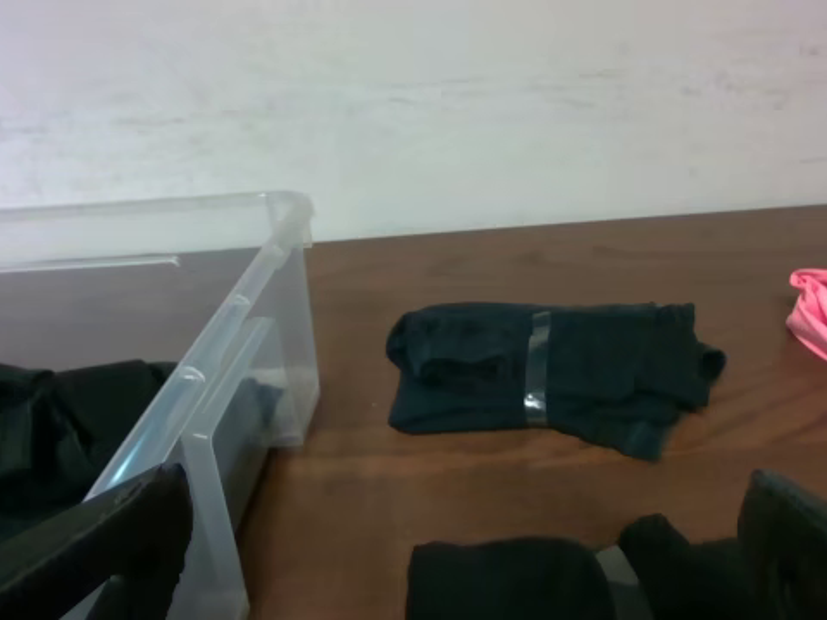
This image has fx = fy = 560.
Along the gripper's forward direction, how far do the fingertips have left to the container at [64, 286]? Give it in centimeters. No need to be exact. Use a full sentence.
Counting only the direction the gripper points, the container at [64, 286] is ahead of the jaw tips by 26 centimeters.
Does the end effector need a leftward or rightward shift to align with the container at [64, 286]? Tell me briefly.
Measured against the claw, the container at [64, 286] lies left.
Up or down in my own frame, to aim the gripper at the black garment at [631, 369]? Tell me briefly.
Shift down.
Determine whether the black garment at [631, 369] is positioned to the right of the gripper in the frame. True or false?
True
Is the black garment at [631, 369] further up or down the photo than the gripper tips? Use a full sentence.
In the photo, the black garment at [631, 369] appears further up.
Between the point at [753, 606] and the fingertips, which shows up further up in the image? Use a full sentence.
The fingertips are further up in the image.
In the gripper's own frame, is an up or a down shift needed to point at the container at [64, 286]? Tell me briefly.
Move the gripper down.
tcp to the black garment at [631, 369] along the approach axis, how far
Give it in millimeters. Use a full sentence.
The along-axis distance from the fingertips to the black garment at [631, 369] works out to 229 millimeters.
